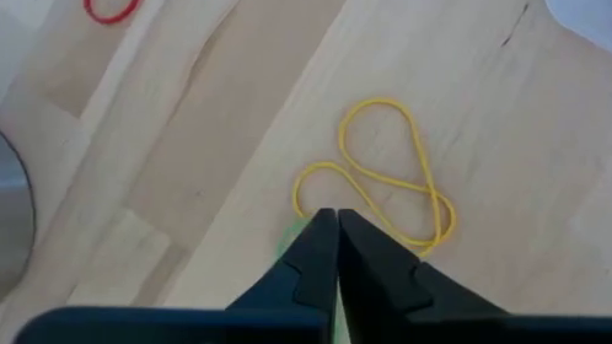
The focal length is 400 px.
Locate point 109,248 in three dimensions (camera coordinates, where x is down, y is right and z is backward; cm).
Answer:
(4.1, -10.6, -21.0)

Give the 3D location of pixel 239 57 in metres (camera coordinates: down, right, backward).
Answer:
(-0.058, -0.034, -0.198)

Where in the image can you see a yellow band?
(387, 178)

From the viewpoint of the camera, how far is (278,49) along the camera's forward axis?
0.644 ft

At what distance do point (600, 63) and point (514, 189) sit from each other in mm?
67

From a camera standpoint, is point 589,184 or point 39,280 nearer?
point 589,184

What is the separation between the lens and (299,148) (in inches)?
7.75

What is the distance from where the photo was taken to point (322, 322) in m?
0.04

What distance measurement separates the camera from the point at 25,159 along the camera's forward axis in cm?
21.4

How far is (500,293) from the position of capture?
0.621ft

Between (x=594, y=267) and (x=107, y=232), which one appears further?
(x=107, y=232)

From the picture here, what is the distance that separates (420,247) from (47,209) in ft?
0.66

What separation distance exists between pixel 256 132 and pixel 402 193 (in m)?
0.08

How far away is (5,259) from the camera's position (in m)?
0.20

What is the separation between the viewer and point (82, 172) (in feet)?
0.69

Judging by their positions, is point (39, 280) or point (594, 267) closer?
point (594, 267)

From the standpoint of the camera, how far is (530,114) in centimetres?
18.5

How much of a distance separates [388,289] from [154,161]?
0.560 feet
